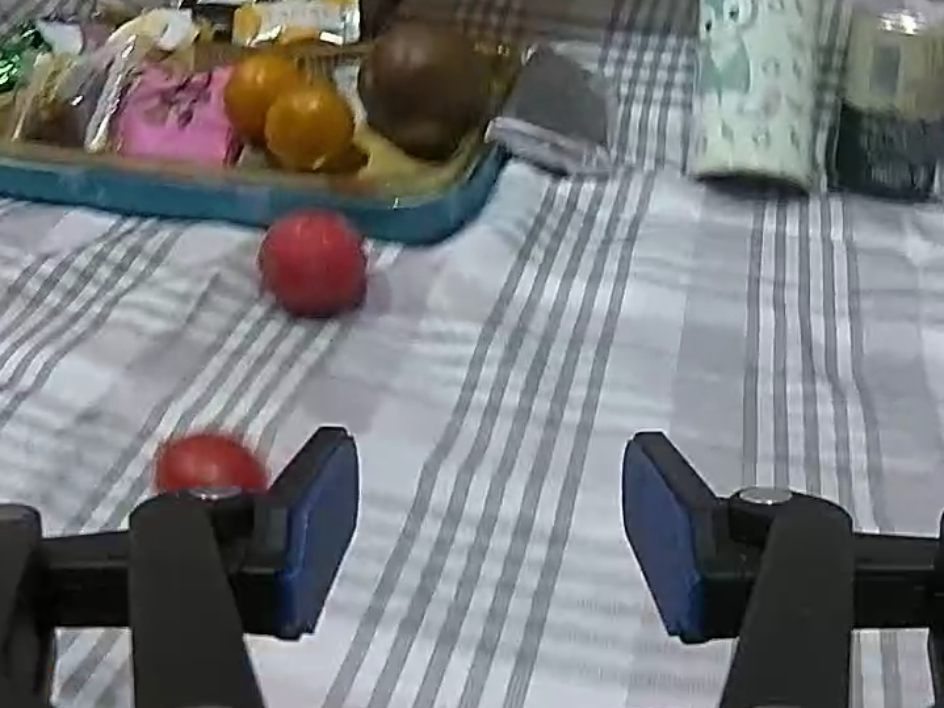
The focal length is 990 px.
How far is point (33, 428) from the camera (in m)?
0.304
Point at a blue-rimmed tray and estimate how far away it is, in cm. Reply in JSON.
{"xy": [212, 192], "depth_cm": 42.0}
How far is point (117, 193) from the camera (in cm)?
42.9
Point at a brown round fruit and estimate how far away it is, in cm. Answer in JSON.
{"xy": [428, 87], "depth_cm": 44.4}
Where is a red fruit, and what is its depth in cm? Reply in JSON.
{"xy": [313, 260], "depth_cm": 36.1}
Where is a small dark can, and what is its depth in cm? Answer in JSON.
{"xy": [897, 100], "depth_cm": 45.2}
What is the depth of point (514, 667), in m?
0.234
